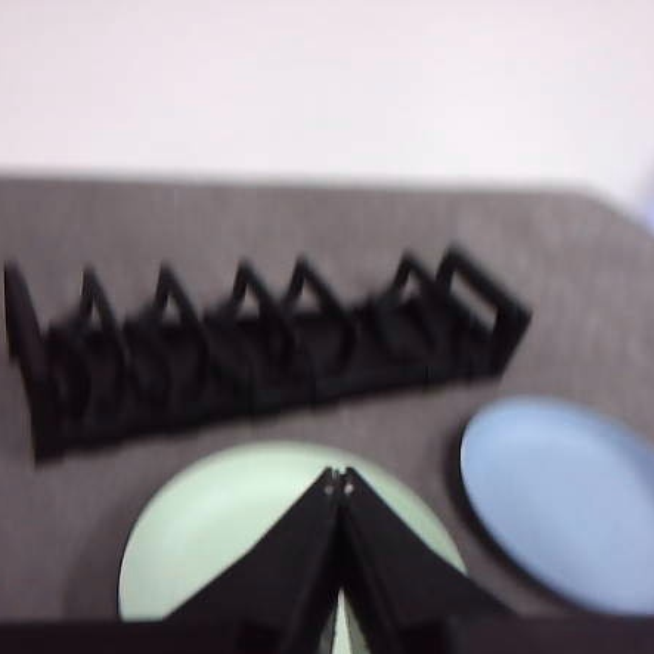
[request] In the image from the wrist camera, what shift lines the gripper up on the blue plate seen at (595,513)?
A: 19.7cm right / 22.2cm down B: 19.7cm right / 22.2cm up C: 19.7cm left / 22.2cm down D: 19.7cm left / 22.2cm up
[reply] A
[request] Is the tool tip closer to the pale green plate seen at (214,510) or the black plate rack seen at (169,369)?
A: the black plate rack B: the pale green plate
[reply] B
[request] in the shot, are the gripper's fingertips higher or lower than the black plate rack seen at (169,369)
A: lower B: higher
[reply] A
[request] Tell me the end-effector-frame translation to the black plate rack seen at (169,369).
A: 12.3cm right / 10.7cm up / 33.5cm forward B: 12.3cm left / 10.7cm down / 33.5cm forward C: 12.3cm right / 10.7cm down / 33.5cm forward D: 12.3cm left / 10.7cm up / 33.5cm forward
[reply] B
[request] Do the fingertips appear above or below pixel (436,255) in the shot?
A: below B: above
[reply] A
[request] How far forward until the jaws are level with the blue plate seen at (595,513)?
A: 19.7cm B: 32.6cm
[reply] B
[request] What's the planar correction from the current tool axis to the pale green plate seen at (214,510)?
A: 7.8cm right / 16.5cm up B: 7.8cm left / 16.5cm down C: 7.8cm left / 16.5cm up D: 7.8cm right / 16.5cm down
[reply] B
